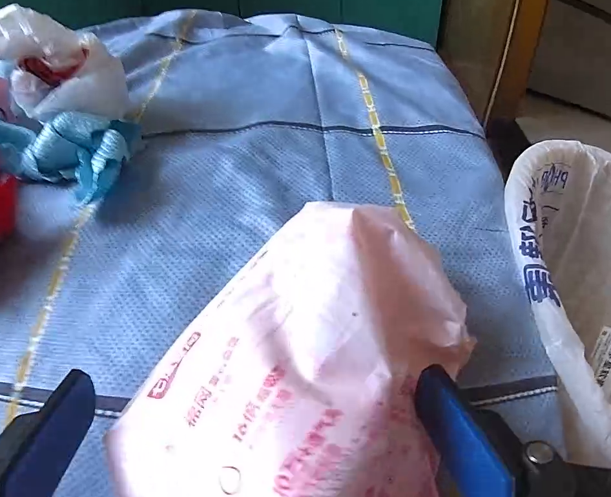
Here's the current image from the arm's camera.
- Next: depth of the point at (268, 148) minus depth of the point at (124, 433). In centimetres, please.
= 12.5
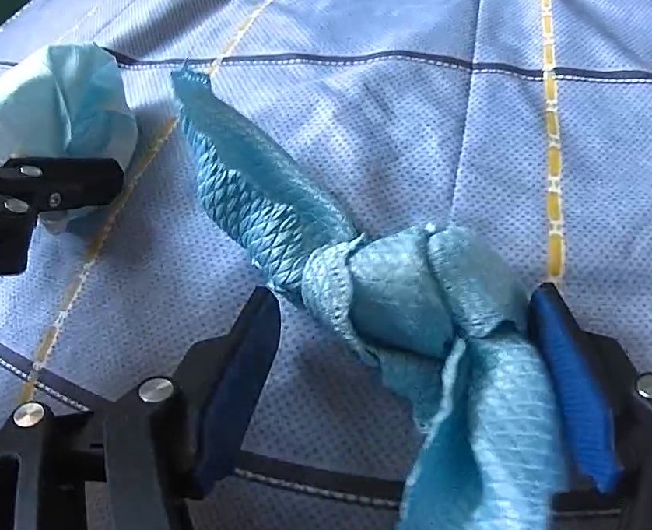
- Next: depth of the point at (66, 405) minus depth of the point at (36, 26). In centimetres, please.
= -16.4
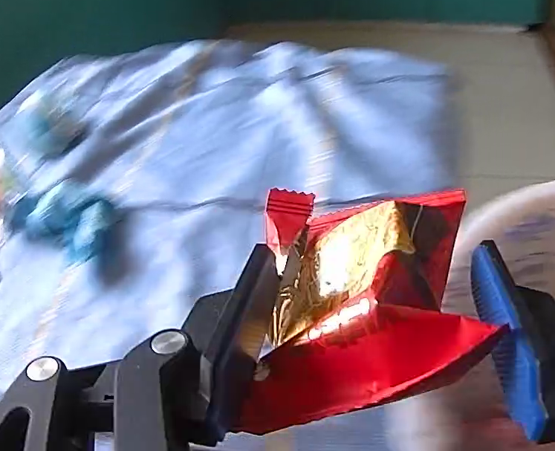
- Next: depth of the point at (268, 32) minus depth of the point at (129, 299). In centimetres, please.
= 146.0
